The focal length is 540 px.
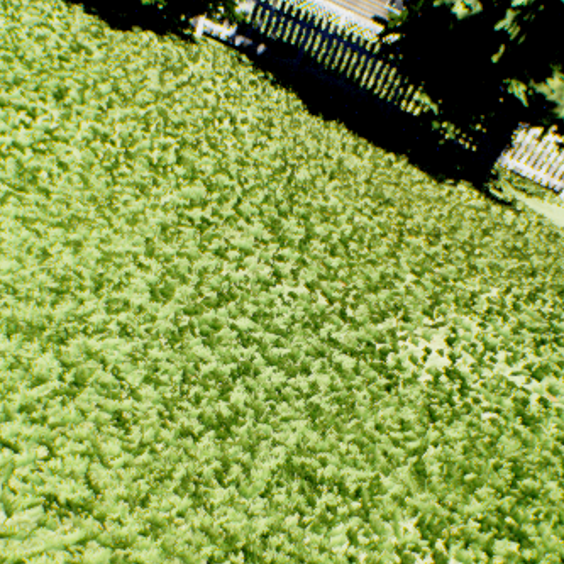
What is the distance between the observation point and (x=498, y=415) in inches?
165

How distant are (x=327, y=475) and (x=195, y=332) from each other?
1.33m

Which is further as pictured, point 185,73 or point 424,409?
point 185,73

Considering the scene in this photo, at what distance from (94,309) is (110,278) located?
1.51 ft

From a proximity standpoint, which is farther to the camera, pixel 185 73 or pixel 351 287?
pixel 185 73

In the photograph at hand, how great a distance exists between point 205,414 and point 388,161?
795 cm

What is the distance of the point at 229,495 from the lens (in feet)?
8.93

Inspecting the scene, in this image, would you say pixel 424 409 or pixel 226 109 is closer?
pixel 424 409

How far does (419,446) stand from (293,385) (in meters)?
0.95

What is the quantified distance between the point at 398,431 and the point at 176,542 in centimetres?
190

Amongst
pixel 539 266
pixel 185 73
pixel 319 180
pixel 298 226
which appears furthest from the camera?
pixel 185 73

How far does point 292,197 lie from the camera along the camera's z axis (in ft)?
21.6

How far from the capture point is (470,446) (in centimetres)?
379

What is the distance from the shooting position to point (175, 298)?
399 cm

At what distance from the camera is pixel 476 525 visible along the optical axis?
126 inches

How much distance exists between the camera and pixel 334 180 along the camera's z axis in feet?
26.2

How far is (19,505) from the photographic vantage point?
2243 millimetres

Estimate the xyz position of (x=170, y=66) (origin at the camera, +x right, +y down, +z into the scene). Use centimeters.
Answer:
(-195, -366, 1003)

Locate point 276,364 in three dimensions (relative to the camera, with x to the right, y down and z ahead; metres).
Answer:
(-0.04, 0.60, 3.74)

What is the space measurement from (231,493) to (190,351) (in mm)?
1088

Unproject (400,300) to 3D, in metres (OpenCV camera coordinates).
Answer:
(1.18, 0.22, 5.43)

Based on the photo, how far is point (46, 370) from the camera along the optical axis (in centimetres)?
296

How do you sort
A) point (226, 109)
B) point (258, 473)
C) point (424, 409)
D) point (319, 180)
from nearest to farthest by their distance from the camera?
point (258, 473)
point (424, 409)
point (319, 180)
point (226, 109)
